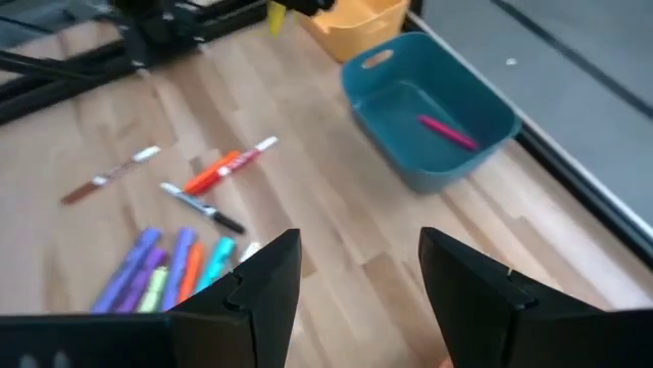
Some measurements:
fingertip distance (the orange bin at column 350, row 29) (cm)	43.0
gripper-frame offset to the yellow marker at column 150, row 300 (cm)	left by 21.4 / down by 19.3 / forward by 20.1
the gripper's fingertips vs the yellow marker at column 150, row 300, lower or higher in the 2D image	higher
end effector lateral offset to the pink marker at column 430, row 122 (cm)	right by 12.7
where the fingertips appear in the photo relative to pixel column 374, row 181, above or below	below
